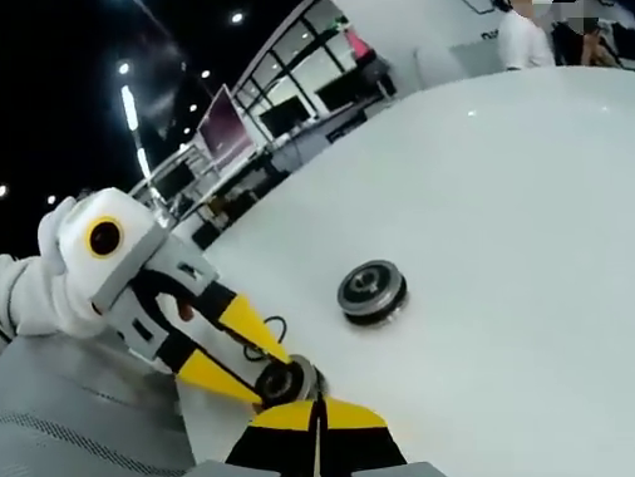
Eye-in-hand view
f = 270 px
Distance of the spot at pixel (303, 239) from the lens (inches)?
About 12.3 inches.
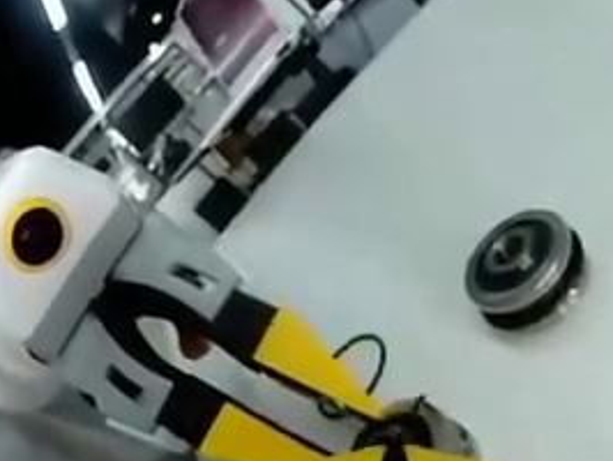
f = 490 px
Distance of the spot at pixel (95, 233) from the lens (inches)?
About 7.1 inches.
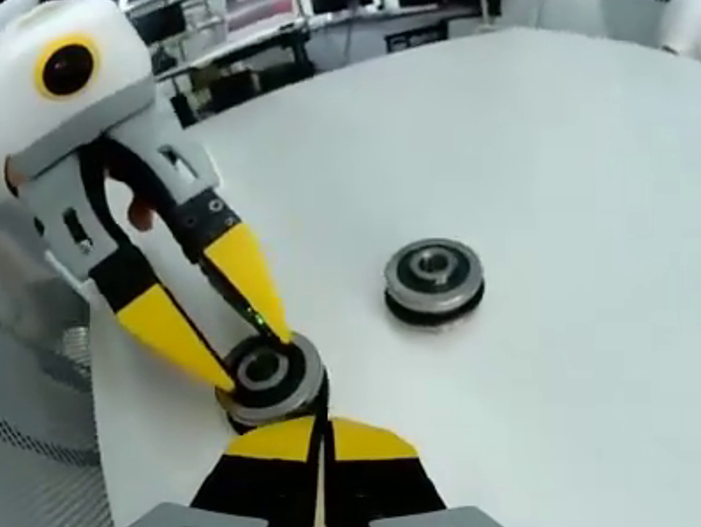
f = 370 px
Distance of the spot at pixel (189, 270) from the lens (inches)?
About 8.7 inches.
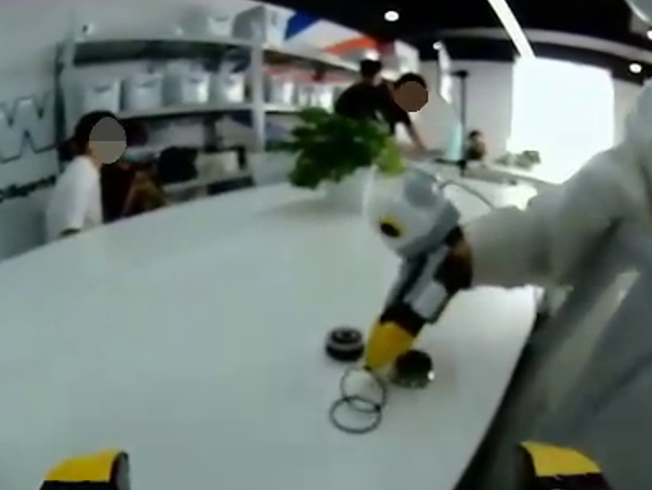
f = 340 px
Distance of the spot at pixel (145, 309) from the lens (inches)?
About 17.7 inches.
